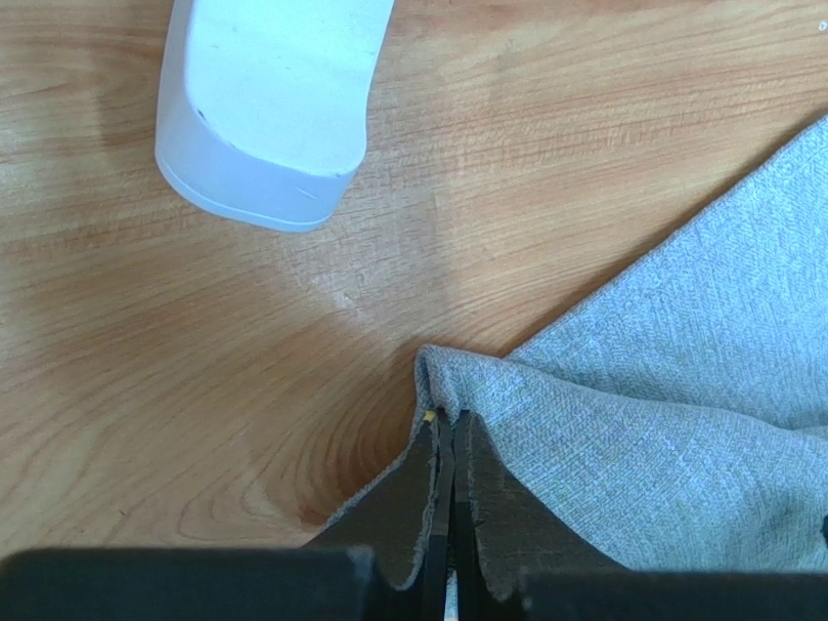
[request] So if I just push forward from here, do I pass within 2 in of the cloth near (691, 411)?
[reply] nope
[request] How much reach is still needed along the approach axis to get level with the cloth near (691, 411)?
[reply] 0.9 in ahead.
